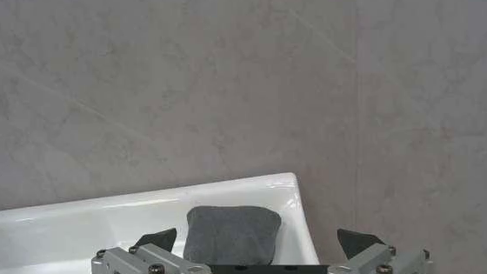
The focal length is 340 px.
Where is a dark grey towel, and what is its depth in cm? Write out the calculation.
Location: (226, 235)
Opposite edges: (187, 234), (275, 236)
Apparent size = √((275 − 187)² + (236 − 234)²) = 88 px
Actual size ≈ 8.7 cm
Depth = focal length × actual size / apparent size = 340 × 8.7 / 88 = 33.6 cm
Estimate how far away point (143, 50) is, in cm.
33.6
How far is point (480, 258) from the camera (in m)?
0.474
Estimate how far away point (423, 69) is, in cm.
35.7
